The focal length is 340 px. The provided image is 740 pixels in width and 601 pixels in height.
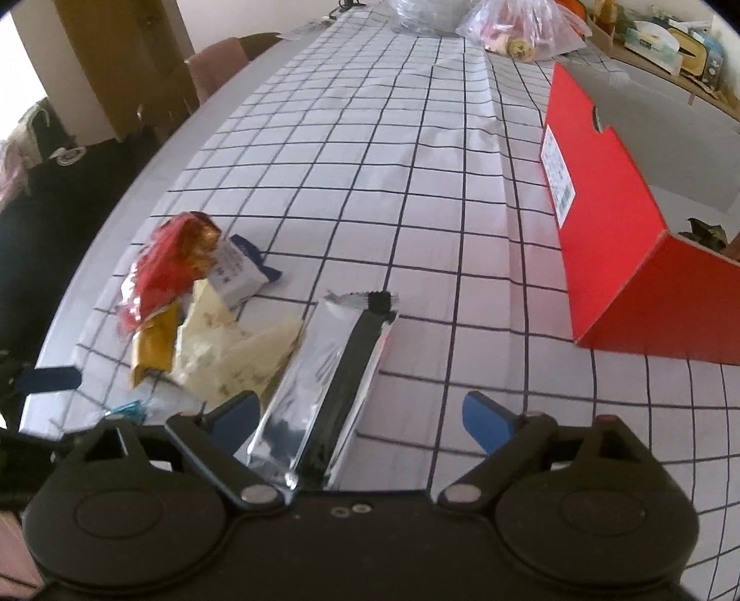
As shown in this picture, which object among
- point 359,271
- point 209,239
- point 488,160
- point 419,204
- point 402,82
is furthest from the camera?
point 402,82

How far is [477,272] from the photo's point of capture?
0.22 metres

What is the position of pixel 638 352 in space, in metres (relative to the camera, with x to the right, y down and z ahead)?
(0.179, 0.025, 0.171)

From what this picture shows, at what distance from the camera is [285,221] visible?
0.874 ft

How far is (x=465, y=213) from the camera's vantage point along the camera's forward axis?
9.79 inches

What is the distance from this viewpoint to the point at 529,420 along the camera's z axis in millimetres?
83

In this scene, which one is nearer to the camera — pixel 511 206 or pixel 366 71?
pixel 511 206

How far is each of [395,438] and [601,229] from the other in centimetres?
16.3

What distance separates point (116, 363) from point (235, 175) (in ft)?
0.70

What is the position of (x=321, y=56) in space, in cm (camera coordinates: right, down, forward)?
(-7.5, -46.4, 49.1)

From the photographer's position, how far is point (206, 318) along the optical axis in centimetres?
17.3

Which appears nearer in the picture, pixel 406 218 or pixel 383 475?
pixel 383 475

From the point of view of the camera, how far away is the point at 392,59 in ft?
1.46

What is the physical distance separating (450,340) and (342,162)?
20.0cm

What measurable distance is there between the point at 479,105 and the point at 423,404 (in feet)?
1.15

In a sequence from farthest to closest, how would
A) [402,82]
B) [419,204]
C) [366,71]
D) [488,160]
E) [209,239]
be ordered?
[366,71] > [402,82] > [488,160] > [419,204] > [209,239]

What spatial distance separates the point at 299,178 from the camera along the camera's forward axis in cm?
29.5

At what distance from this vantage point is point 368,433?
17.8cm

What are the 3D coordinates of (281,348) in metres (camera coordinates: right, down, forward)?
(-0.043, 0.018, 0.177)

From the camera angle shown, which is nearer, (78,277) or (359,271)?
(359,271)

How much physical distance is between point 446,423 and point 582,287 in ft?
0.38

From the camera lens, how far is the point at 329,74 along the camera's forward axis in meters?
0.43

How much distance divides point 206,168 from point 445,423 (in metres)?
0.35
